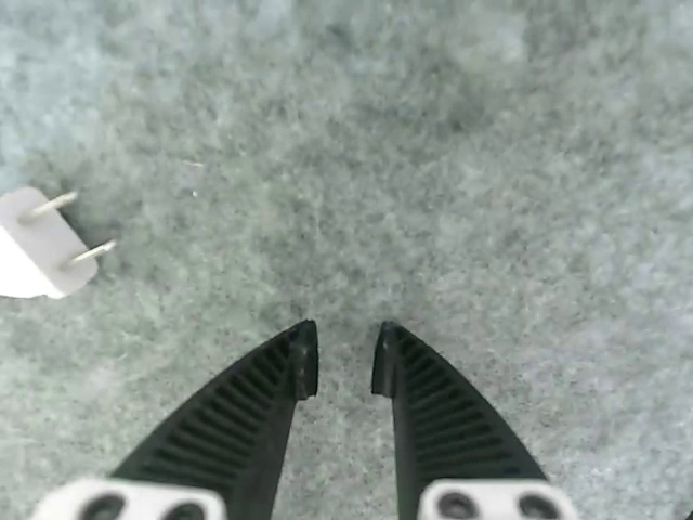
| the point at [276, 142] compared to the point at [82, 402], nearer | point at [276, 142] |
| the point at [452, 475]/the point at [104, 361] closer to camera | point at [452, 475] |
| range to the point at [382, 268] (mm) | 119 |
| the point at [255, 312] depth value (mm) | 123 |
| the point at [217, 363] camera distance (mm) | 128 |
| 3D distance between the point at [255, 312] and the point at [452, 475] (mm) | 63 |
